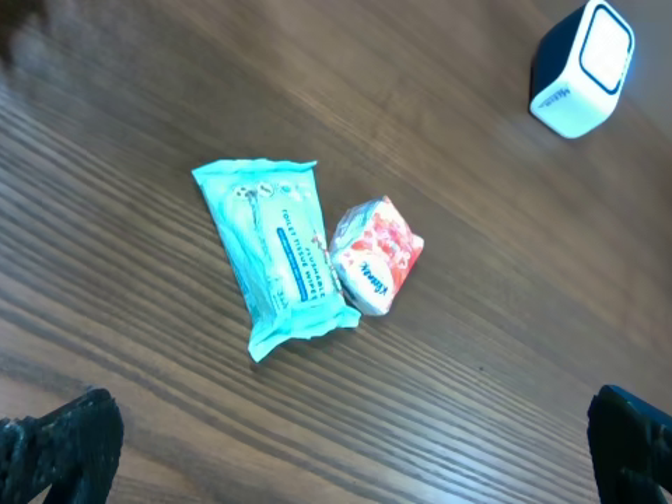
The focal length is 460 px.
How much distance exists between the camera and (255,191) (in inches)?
11.26

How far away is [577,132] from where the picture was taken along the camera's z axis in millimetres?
521

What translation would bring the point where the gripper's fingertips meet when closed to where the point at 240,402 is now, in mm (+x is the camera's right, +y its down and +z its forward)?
(-61, 57, 181)

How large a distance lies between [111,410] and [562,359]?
0.439 meters

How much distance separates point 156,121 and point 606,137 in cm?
57.2

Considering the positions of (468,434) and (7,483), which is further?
(468,434)

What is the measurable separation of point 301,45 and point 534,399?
36.7 cm

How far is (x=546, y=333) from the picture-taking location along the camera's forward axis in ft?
1.416

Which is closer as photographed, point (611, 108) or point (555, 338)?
point (555, 338)

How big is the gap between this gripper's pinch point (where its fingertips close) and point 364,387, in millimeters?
234

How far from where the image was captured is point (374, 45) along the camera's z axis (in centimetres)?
41.4

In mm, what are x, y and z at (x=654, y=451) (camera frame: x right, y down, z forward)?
(52, 33, 71)

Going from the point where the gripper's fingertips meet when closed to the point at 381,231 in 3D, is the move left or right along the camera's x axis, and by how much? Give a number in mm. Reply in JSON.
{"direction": "right", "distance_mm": 29}

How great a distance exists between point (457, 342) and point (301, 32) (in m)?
0.286

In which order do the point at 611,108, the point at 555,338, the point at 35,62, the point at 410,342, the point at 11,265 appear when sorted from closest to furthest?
1. the point at 11,265
2. the point at 35,62
3. the point at 410,342
4. the point at 555,338
5. the point at 611,108

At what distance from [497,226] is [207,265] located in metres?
0.281

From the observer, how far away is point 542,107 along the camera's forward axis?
50.4 centimetres

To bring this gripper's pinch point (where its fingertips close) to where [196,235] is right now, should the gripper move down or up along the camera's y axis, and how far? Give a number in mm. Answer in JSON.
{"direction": "up", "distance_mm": 44}

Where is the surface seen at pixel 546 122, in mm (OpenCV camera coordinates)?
(247, -152, 520)

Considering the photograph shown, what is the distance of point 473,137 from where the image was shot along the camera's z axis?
1.485 feet

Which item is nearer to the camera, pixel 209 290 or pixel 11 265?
pixel 11 265

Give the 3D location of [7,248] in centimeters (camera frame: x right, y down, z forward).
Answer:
(-16.9, -0.2, 24.1)

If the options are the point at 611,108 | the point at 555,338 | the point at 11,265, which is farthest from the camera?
the point at 611,108

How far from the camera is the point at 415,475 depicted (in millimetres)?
322

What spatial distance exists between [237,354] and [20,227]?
0.446 ft

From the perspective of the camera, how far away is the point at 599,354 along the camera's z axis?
18.29 inches

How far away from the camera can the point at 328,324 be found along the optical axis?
0.284 metres
